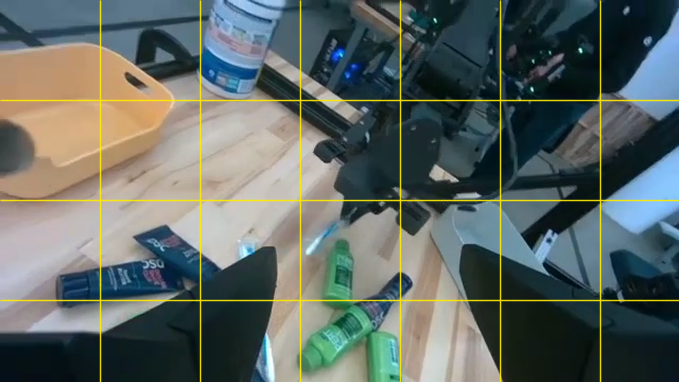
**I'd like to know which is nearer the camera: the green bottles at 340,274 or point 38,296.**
point 38,296

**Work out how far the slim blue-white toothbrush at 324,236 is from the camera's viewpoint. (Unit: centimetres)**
50.8

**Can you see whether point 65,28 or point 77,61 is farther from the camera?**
point 65,28

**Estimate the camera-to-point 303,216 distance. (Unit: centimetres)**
52.2

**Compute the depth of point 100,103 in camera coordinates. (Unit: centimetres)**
47.5

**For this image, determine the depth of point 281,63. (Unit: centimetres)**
86.4

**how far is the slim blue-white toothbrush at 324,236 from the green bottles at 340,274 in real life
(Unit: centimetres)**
8.0

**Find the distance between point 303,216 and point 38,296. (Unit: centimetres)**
31.1

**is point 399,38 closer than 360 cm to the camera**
Yes

